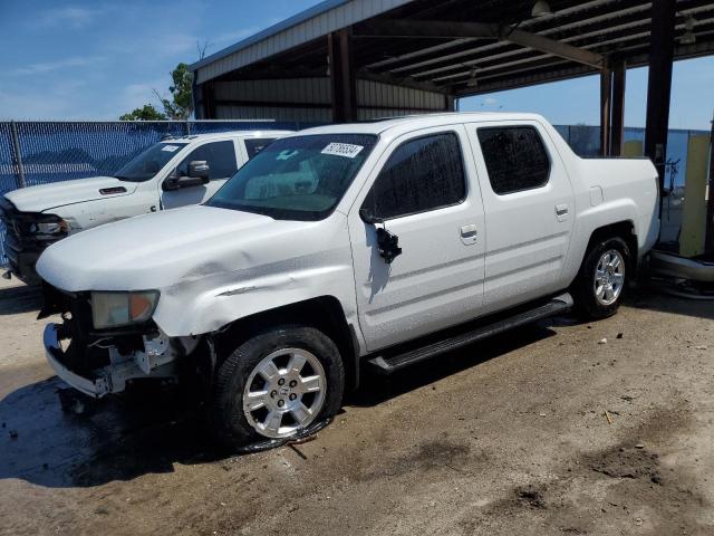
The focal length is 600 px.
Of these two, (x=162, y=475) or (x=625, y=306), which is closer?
(x=162, y=475)

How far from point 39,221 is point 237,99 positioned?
1377cm

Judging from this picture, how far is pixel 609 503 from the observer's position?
290 centimetres

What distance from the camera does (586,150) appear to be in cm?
1988

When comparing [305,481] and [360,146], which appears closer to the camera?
[305,481]

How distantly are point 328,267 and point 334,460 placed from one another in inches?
44.1

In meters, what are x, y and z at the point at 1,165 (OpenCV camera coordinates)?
(-6.07, -1.74, 10.30)

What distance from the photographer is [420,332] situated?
13.6 ft

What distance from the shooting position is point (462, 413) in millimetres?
3971

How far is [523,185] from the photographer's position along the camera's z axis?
4.65 m

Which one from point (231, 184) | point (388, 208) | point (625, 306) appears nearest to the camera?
point (388, 208)

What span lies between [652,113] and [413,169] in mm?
5701

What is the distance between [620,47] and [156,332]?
1850 cm

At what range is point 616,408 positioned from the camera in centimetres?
390

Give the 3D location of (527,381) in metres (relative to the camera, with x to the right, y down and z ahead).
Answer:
(1.25, 0.83, 4.42)

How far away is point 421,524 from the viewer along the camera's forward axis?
2842mm

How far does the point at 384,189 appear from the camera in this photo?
12.8 ft

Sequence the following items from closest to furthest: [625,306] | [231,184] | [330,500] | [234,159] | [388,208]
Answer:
[330,500] < [388,208] < [231,184] < [625,306] < [234,159]

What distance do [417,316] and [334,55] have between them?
33.9ft

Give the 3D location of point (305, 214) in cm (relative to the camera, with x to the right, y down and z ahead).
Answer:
(-32, -33, 375)

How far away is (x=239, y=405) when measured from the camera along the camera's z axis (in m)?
3.39

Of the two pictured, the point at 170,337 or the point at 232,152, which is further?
the point at 232,152

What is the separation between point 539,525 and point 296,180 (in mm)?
2609
